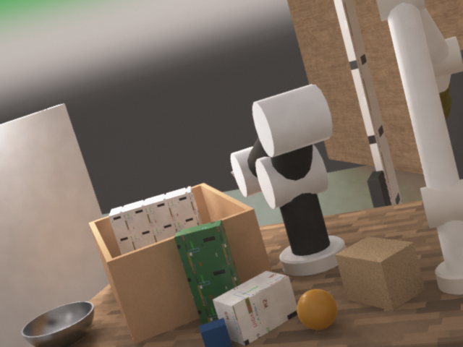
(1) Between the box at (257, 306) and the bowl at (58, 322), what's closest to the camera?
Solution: box
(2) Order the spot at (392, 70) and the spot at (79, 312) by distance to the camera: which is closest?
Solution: spot at (79, 312)
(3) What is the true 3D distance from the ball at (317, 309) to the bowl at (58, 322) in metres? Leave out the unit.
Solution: 0.63
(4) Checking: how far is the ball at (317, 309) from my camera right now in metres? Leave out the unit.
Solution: 1.08
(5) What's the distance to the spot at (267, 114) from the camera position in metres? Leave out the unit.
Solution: 1.19
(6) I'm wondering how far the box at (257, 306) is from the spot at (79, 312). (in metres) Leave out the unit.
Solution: 0.48
